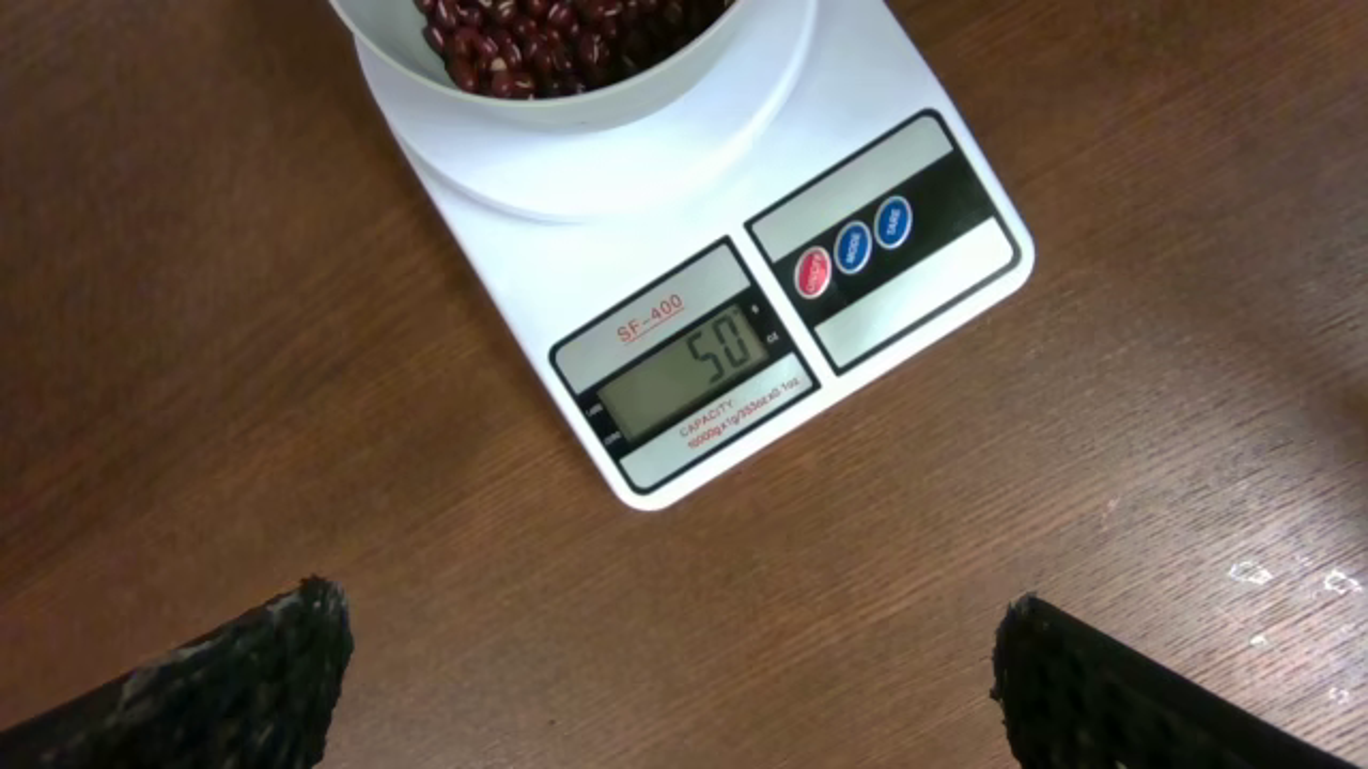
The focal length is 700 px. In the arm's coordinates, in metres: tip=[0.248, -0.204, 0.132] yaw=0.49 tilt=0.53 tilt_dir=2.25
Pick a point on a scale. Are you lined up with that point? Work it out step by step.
Scale: at (729, 248)
Going straight down, the gripper lands at: (727, 513)
Error right in the image ≈ 0.002 m
Error up in the image ≈ 0.084 m
Image right, in the arm's axes = (cos(yaw), sin(yaw)) = (cos(0.49), sin(0.49)) = (0.882, 0.471)
Image up, in the arm's axes = (-sin(yaw), cos(yaw)) = (-0.471, 0.882)
Move = error right · image right + error up · image up = 0.002 · (0.882, 0.471) + 0.084 · (-0.471, 0.882) = (-0.038, 0.075) m
Goal = tip + move = (0.248, -0.204) + (-0.038, 0.075) = (0.210, -0.129) m
Distance to move = √((-0.038)² + 0.075²) = 0.084 m
Lined up (within 0.02 m)? 0.084 ≥ 0.02, so no
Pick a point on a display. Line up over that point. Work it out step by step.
Display: at (719, 351)
Going straight down, the gripper lands at: (727, 513)
Error right in the image ≈ -0.002 m
Error up in the image ≈ 0.052 m
Image right, in the arm's axes = (cos(yaw), sin(yaw)) = (cos(0.49), sin(0.49)) = (0.882, 0.471)
Image up, in the arm's axes = (-sin(yaw), cos(yaw)) = (-0.471, 0.882)
Move = error right · image right + error up · image up = -0.002 · (0.882, 0.471) + 0.052 · (-0.471, 0.882) = (-0.026, 0.045) m
Goal = tip + move = (0.248, -0.204) + (-0.026, 0.045) = (0.222, -0.159) m
Distance to move = √((-0.026)² + 0.045²) = 0.052 m
Already lined up (within 0.02 m)? 0.052 ≥ 0.02, so no
